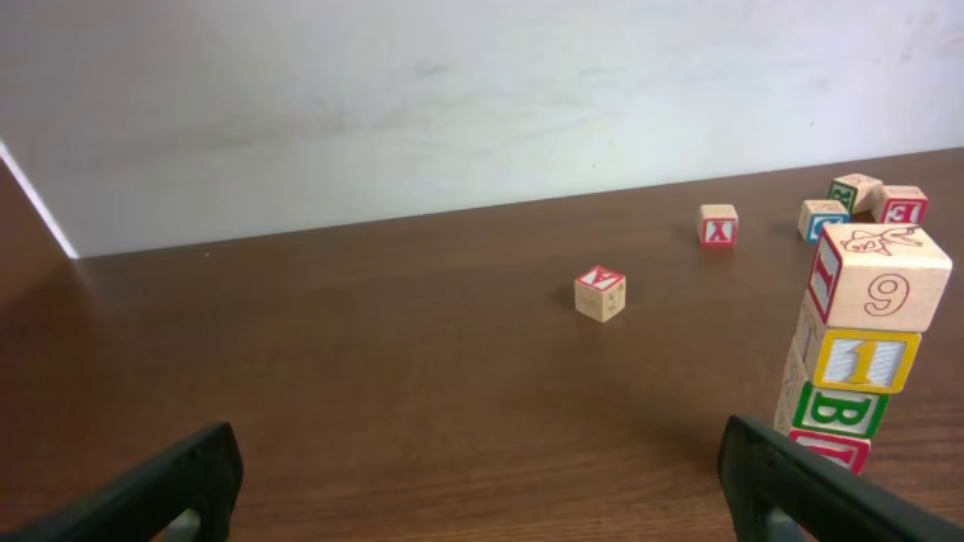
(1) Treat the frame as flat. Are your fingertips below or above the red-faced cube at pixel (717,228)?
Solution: The fingertips appear below the red-faced cube at pixel (717,228) in the frame.
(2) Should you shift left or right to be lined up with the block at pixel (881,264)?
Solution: Looks like right.
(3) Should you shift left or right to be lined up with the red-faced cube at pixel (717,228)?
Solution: Looks like right.
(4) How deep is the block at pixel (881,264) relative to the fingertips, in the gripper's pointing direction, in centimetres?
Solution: Close to 8 cm.
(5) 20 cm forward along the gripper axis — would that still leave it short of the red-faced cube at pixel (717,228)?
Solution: yep
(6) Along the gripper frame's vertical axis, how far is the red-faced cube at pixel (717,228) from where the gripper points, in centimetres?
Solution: The gripper should go 9 cm down.
